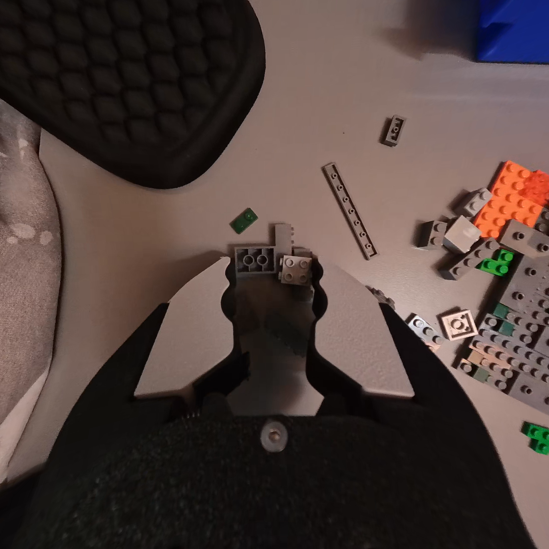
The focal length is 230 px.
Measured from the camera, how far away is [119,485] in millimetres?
43

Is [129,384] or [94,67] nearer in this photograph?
[129,384]

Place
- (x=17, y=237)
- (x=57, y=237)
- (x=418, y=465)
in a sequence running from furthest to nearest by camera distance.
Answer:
(x=57, y=237) > (x=17, y=237) > (x=418, y=465)

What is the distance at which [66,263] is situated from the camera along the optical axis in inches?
5.81

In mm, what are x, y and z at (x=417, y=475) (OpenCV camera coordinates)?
(27, 38, 44)

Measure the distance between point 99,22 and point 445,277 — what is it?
0.244 metres

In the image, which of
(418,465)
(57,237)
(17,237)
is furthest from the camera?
(57,237)

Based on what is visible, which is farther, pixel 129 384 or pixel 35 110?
pixel 35 110

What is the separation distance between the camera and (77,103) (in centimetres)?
12.4

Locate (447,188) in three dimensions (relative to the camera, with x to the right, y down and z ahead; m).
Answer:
(0.108, -0.054, 0.144)

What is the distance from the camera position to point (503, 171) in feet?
0.458

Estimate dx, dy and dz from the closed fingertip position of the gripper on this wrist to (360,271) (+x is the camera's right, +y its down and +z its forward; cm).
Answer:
(5.5, 0.7, 0.3)

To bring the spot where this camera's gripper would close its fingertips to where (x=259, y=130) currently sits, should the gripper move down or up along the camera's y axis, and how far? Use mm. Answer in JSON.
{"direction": "up", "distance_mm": 81}

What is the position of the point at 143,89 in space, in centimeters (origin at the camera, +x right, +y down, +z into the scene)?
(-7.1, -10.0, 12.4)

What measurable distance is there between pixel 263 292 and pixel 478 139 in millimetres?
164

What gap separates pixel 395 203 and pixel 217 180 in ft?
0.371

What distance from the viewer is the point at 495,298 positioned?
0.469 ft

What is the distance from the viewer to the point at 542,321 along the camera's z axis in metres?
0.143

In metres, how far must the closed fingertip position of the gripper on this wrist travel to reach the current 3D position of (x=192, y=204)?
0.063

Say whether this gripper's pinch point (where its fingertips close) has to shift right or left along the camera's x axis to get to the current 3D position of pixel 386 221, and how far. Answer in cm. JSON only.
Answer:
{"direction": "right", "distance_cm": 7.1}

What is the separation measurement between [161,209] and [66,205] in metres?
0.061

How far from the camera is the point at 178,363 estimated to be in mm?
69

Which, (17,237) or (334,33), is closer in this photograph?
(17,237)

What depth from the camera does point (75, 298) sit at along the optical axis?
0.148m

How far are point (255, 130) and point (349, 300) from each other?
0.393ft

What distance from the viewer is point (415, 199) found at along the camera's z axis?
144 millimetres

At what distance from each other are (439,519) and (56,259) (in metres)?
0.192
